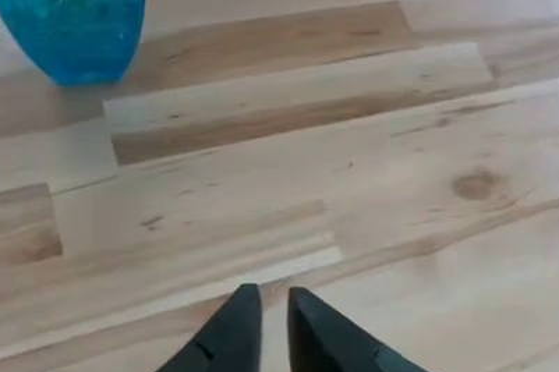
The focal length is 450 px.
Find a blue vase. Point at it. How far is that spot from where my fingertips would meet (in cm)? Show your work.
Where the fingertips would meet: at (279, 309), depth ≈ 11.0 cm
Blue vase: at (71, 16), depth ≈ 18.8 cm
Ahead = object depth - fingertip depth = 18.8 - 11.0 = 7.8 cm
Right of the fingertips ≈ -7.9 cm
Down from the fingertips ≈ -10.9 cm
Total distance = sqrt(ahead^2 + right^2 + down^2) = sqrt(7.8^2 + (-7.9)^2 + (-10.9)^2) = 15.6 cm
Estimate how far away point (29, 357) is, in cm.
22.3
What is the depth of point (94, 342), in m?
0.23
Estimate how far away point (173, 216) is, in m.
0.26
